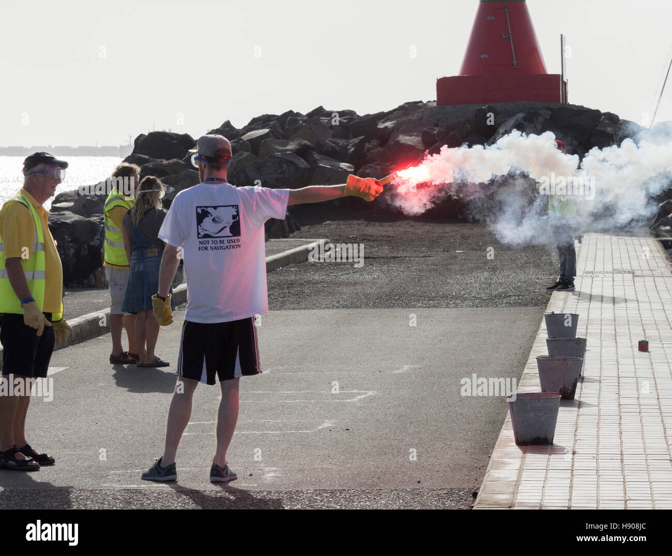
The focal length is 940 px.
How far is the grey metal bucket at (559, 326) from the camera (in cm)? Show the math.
Opposite edges: (545, 322), (577, 322)
Real size ≈ 32.1 cm
Size in pixels = 577 - 545 = 32 px
Distance = focal length × real size / size in pixels = 940 × 32.1 / 32 = 942.9 cm
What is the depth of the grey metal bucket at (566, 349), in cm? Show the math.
Opposite edges: (546, 344), (586, 347)
Real size ≈ 34.5 cm
Size in pixels = √((586 - 546)² + (347 - 344)²) = 40 px
Distance = focal length × real size / size in pixels = 940 × 34.5 / 40 = 810.8 cm
